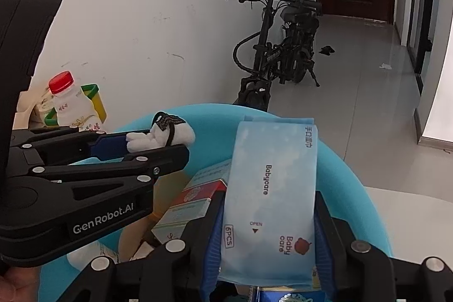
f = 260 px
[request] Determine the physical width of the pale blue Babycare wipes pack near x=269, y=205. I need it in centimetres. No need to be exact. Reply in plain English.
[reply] The pale blue Babycare wipes pack near x=269, y=205: about 4 centimetres.
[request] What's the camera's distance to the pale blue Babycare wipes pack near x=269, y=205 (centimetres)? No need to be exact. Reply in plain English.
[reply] The pale blue Babycare wipes pack near x=269, y=205 sits about 10 centimetres away.
